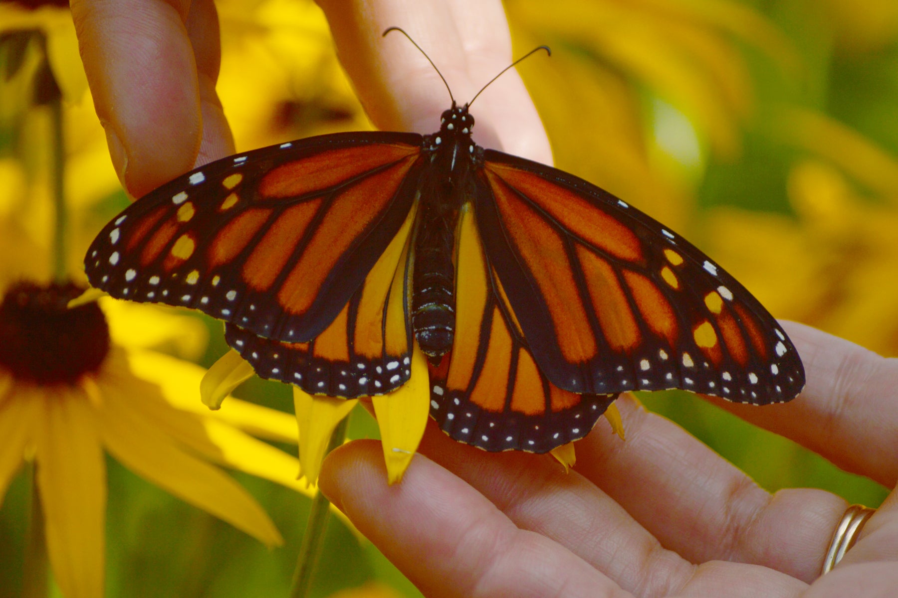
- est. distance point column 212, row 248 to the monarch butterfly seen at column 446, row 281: 3.1 cm
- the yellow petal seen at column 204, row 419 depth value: 18.2 cm
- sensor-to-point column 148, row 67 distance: 15.5 cm
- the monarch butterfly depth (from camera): 16.4 cm
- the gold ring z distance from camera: 17.5 cm
